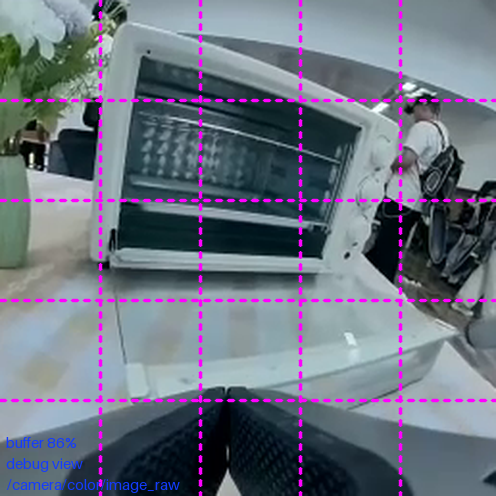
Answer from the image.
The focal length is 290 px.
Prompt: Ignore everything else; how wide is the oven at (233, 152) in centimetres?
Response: 26.7 cm

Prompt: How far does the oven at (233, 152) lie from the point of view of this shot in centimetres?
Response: 34.8 cm

